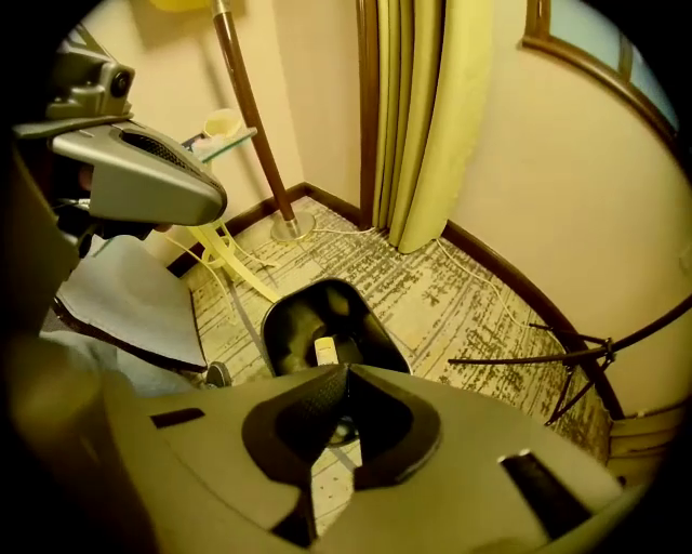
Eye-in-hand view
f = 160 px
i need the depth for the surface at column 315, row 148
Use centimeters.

Maybe 72.6 cm.

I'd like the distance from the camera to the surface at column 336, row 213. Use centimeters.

I'd estimate 93.7 cm.

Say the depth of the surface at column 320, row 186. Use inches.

It's about 36.4 in away.

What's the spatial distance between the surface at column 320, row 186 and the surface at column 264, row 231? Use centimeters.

Looks like 44.1 cm.

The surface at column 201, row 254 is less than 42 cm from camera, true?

Nope.

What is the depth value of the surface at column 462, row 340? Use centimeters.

It's roughly 52.1 cm from the lens.

